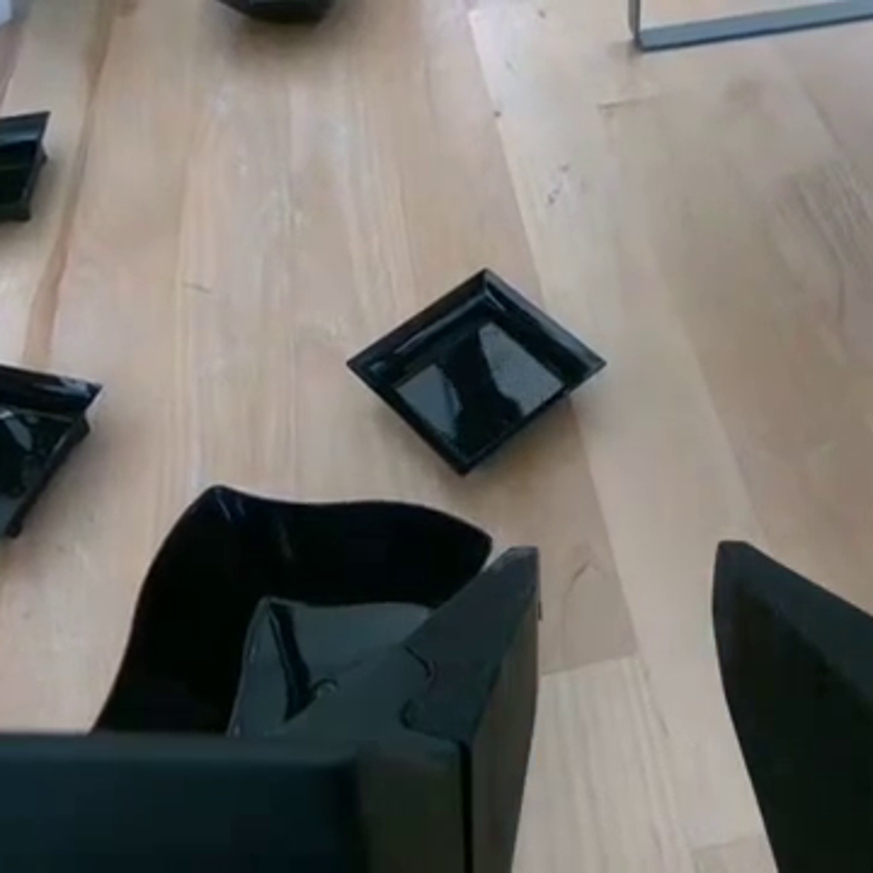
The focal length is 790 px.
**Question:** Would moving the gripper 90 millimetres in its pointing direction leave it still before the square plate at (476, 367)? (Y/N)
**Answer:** Y

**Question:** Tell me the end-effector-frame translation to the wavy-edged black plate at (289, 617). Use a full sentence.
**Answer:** Move the gripper 85 millimetres to the left, 72 millimetres down and 100 millimetres forward.

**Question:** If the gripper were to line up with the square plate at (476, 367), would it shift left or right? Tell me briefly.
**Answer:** My answer: left.

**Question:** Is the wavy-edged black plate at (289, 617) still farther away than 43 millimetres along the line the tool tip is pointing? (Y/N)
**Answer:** Y

